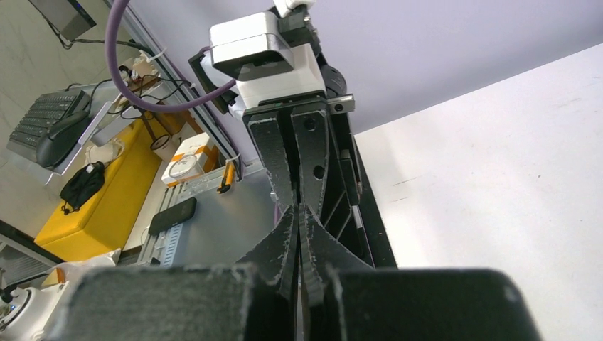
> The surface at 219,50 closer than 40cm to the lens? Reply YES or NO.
YES
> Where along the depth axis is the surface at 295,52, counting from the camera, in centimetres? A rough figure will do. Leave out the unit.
19
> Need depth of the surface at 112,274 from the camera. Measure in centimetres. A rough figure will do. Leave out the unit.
3
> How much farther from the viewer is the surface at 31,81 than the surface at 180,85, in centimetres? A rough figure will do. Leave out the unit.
141
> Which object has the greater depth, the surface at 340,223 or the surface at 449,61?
surface at 449,61
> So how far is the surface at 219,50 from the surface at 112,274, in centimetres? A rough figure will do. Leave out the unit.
17
